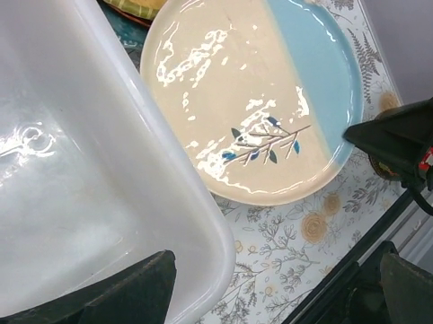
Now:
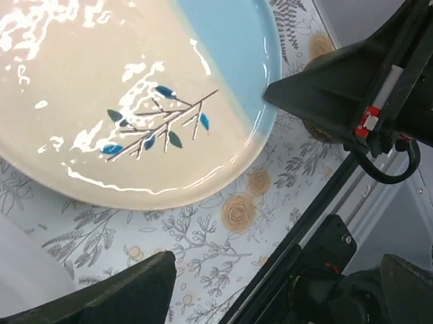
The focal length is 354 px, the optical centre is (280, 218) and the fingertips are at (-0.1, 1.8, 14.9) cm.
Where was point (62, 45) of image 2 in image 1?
[213, 81]
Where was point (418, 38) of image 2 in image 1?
out of view
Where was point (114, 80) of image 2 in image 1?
[240, 108]
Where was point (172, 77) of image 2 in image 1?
[279, 112]
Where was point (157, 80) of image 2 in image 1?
[269, 112]
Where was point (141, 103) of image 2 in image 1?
[255, 127]
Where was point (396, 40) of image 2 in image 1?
out of view
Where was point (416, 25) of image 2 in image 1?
out of view
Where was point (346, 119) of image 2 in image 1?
[411, 156]
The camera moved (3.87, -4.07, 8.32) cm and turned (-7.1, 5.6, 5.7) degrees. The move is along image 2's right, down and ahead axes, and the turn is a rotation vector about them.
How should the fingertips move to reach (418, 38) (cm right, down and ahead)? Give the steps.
Same point in image 1: out of view, so can't triangulate
Depth ≈ 22.4 cm
Right of the camera ≈ 8.8 cm
Down from the camera ≈ -11.6 cm
Offset = (right, down, depth) − fingertips = (8.8, -11.6, 22.4) − (-0.1, 1.8, 14.9) = (8.9, -13.4, 7.5) cm
If I closed now, would that point be between the fingertips? no
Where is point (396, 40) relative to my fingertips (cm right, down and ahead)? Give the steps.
Same point in image 1: out of view, so can't triangulate
Depth ≈ 22.6 cm
Right of the camera ≈ 7.5 cm
Down from the camera ≈ -11.5 cm
Offset = (right, down, depth) − fingertips = (7.5, -11.5, 22.6) − (-0.1, 1.8, 14.9) = (7.6, -13.3, 7.7) cm
If I closed now, would that point be between the fingertips? no
